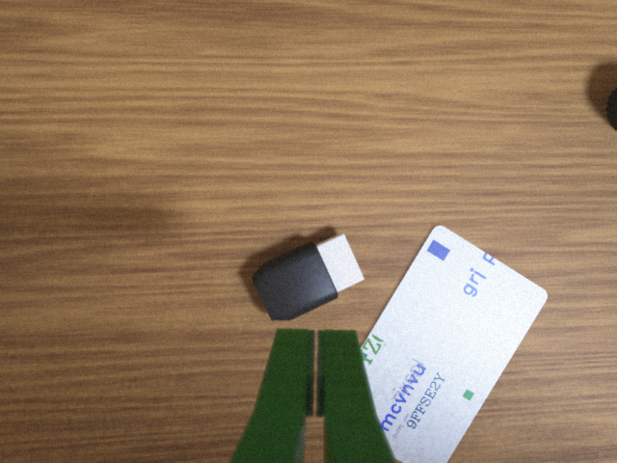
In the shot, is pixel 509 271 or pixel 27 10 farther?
pixel 509 271

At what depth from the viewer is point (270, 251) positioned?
17.8 cm

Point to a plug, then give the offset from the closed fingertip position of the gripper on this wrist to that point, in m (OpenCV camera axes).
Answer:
[306, 278], offset (-0.003, -0.010, 0.061)

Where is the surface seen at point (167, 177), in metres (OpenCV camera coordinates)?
(-0.050, -0.019, 0.173)

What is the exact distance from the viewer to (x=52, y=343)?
0.568 ft

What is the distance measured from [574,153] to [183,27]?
0.152 m

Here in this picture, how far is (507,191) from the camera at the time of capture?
0.610 ft

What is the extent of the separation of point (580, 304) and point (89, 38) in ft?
0.681

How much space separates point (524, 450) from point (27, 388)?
7.52 inches

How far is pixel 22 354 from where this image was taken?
0.172 m

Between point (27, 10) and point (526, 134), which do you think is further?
point (526, 134)

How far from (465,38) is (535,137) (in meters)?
0.046

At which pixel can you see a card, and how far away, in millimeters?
(444, 344), 187 millimeters

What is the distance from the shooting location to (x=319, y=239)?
7.08 inches

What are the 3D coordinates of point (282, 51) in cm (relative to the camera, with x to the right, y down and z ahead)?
(-0.9, -6.4, 17.3)

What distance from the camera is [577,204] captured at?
0.621 ft

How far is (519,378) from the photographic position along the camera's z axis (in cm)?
19.2

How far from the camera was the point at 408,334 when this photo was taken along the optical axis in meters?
0.185
